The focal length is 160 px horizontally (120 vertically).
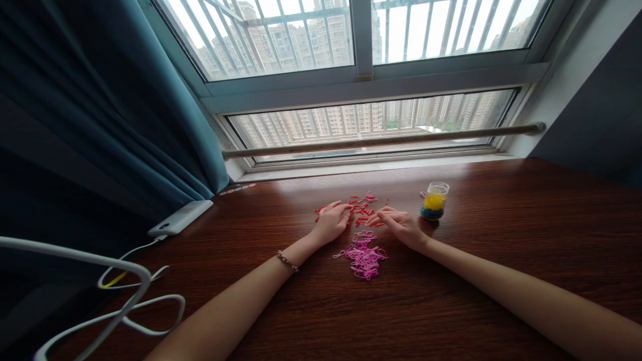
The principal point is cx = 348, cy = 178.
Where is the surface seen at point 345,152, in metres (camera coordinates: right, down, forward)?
(-0.013, -0.160, 0.738)

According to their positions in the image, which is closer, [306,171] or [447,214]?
[447,214]

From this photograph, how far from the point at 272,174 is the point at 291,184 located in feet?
0.533

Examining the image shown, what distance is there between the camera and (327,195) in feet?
1.670

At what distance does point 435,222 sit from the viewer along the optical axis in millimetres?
367

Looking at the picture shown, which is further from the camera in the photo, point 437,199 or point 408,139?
point 408,139

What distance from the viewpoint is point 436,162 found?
0.668 meters

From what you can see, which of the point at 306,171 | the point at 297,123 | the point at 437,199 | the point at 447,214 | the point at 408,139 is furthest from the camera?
the point at 297,123

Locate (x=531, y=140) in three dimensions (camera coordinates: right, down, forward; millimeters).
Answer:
(679, -183, 576)

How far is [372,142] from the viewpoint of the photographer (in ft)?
1.877

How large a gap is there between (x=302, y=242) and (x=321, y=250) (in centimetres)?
5.3

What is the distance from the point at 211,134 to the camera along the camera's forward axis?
49.1 cm

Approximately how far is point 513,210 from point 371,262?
0.376 metres

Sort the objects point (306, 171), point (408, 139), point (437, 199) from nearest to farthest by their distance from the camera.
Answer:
point (437, 199)
point (408, 139)
point (306, 171)

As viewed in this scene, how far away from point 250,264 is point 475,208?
0.534 m

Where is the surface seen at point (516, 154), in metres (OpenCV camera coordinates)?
(0.691, -0.127, 0.639)

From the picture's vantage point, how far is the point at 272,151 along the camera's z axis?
57.6 cm

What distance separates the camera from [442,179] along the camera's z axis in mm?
540

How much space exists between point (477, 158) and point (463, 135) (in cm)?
20.0

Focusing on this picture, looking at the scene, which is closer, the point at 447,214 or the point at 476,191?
the point at 447,214

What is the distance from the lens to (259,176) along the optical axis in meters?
0.690

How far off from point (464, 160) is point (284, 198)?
74.8 cm

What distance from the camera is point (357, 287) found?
254 millimetres
